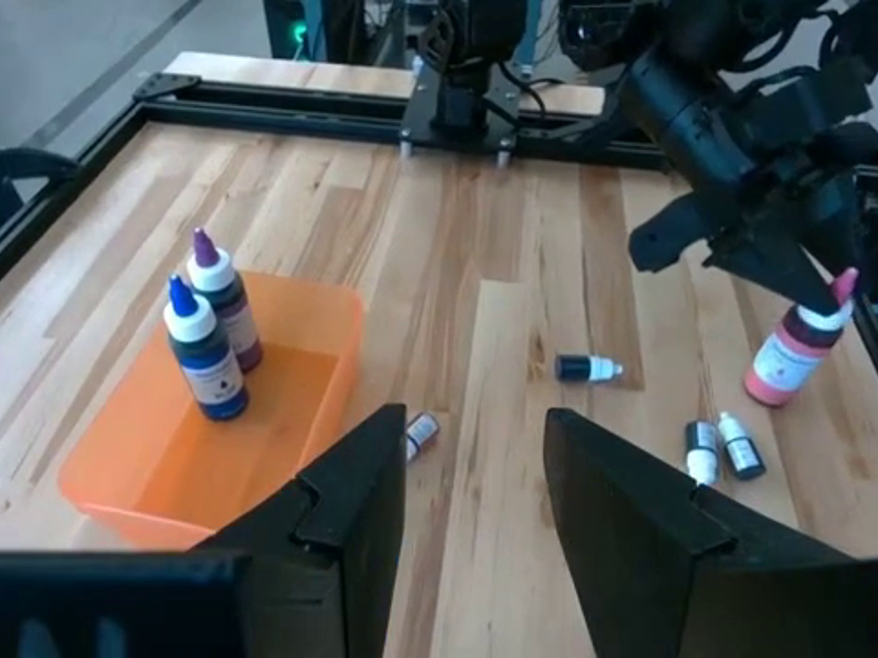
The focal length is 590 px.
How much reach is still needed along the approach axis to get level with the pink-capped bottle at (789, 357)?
28 cm.
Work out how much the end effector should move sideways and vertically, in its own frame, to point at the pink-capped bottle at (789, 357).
23 cm to the right, 10 cm down.
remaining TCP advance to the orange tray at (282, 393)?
30 cm.
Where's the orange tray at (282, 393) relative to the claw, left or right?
Left.
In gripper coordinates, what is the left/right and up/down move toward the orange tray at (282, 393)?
12 cm to the left, 14 cm down.
